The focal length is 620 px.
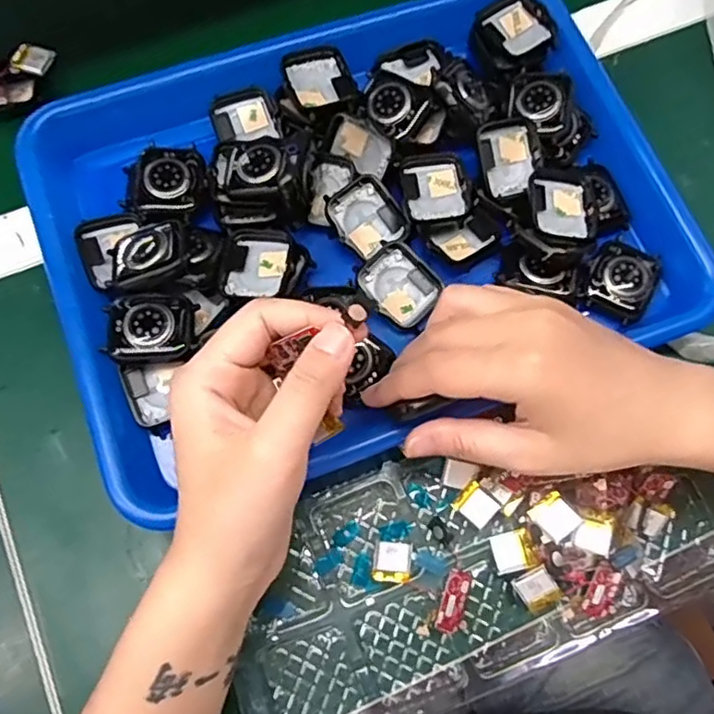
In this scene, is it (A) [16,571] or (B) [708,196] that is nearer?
(A) [16,571]

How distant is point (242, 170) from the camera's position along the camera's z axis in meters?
0.338

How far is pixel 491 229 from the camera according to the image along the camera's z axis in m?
0.347

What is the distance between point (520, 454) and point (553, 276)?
0.359 ft

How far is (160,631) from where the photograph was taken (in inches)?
8.90

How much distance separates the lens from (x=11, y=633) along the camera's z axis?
0.302 m

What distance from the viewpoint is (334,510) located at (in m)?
0.319

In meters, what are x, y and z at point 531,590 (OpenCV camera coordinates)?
(0.086, 0.114, 0.293)

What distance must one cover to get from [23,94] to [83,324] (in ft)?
0.625

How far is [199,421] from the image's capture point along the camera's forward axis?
22.6 cm

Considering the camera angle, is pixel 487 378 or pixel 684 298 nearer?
pixel 487 378

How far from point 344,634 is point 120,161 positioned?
0.299m

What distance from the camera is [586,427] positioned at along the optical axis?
0.253 metres

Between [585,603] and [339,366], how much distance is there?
185 mm

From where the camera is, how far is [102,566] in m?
0.311

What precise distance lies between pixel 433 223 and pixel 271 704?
256 mm

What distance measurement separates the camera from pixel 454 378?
25.9 centimetres

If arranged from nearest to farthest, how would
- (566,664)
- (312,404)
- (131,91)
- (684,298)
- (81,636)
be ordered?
(312,404) → (81,636) → (684,298) → (131,91) → (566,664)

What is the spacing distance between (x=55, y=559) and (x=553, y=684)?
346 mm

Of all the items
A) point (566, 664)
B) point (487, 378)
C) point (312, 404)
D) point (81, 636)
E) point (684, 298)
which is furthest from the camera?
point (566, 664)

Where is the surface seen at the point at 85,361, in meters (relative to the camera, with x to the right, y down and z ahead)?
(-0.131, 0.002, 0.304)

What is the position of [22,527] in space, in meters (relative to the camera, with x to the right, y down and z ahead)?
(-0.171, 0.088, 0.318)

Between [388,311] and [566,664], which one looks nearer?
[388,311]
